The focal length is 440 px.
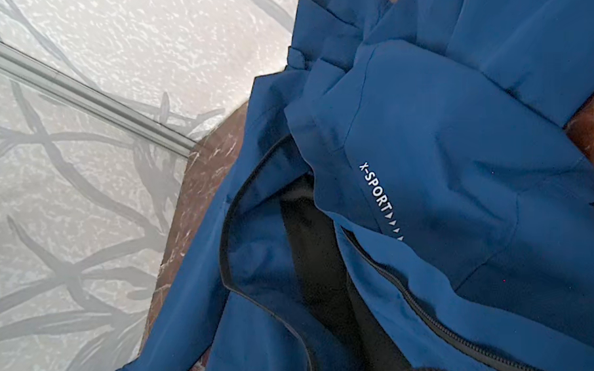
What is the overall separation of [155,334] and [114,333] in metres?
0.262

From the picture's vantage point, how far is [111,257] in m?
0.857

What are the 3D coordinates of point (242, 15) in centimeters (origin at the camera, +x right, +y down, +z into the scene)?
(-7.3, -23.4, 70.5)

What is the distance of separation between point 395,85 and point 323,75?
12.3cm

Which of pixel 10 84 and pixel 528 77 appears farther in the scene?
pixel 10 84

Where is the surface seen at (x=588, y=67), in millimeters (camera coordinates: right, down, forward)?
(187, -72, 260)

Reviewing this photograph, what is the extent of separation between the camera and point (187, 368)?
1.935ft

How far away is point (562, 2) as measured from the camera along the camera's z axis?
0.260m

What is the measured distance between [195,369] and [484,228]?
1.486 feet

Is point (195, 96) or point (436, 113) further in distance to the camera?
point (195, 96)

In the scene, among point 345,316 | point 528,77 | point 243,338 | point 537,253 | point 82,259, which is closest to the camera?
point 537,253

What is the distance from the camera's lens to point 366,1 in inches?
20.00

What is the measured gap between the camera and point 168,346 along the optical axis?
0.574 meters

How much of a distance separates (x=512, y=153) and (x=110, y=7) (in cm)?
66.2

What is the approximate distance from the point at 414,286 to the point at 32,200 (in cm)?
75.5

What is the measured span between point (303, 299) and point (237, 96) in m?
0.544

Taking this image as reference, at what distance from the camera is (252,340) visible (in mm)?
423

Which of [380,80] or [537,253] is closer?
[537,253]

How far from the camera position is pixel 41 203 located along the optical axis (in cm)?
82.5

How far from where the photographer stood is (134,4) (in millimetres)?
726

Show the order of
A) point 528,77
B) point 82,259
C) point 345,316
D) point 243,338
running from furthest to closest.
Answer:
point 82,259 > point 243,338 > point 345,316 > point 528,77

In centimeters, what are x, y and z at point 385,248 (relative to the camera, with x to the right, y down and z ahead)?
(5.7, 3.8, 27.7)

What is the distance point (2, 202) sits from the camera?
797mm
